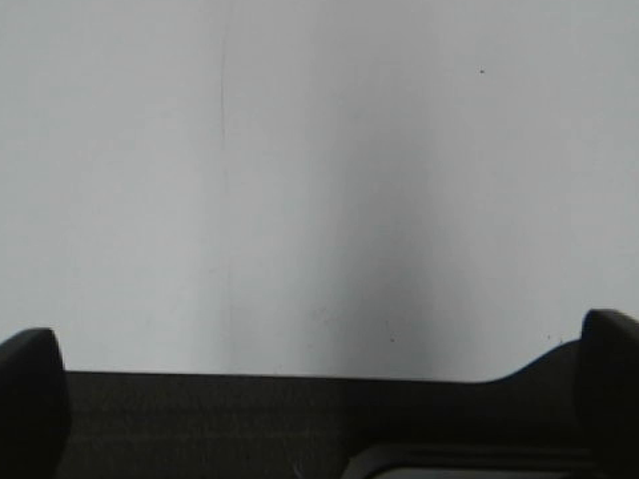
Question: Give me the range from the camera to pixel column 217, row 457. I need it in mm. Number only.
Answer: 971

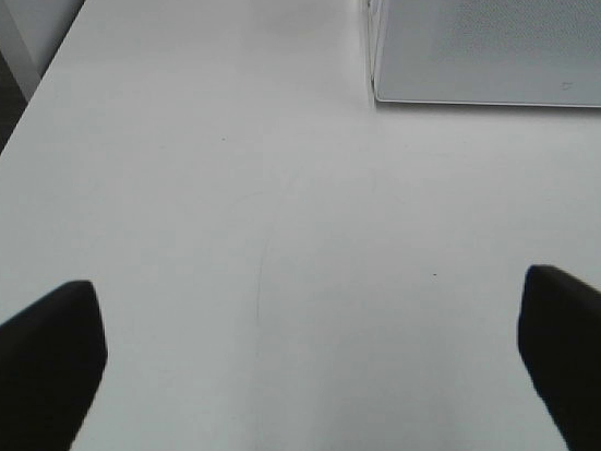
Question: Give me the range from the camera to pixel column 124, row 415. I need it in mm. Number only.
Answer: 368

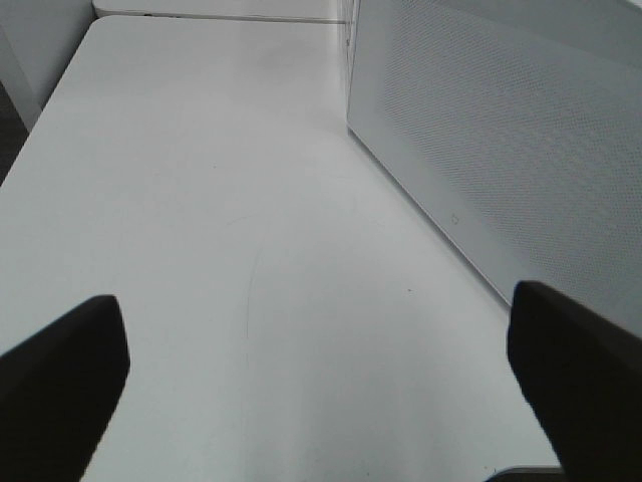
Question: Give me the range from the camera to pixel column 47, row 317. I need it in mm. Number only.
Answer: 403

